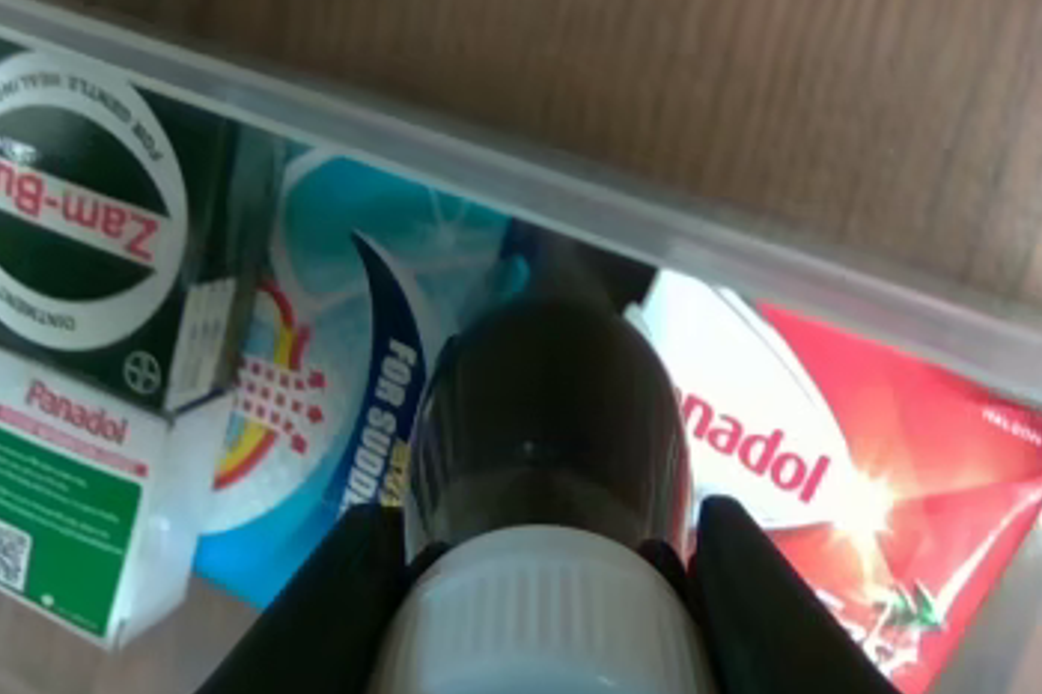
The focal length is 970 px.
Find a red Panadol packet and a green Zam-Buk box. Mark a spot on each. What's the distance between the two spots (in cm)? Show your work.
Red Panadol packet: at (891, 472), depth ≈ 16.0 cm
Green Zam-Buk box: at (99, 218), depth ≈ 17.8 cm
Gap across the image ≈ 14.5 cm
Depth gap = 17.8 − 16.0 = 1.8 cm
Total distance = √(gap across the image² + depth gap²) = √(14.5² + 1.8²) = 14.6 cm
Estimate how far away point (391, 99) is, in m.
0.219
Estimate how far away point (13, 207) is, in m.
0.182
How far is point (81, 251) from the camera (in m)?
0.179
